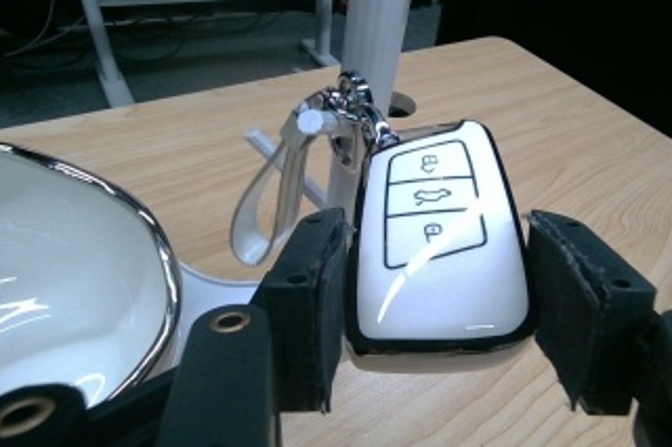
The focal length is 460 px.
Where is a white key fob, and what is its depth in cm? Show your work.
Location: (439, 309)
Edge pixels: (351, 262), (521, 237)
Apparent span = sqrt((521 - 351)^2 + (262 - 237)^2) = 172 px
True span ≈ 3.6 cm
Distance = focal length * true span / apparent span = 460 * 3.6 / 172 = 9.6 cm
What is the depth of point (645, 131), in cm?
49.4
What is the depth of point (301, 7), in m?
2.093
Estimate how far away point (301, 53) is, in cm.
185.6
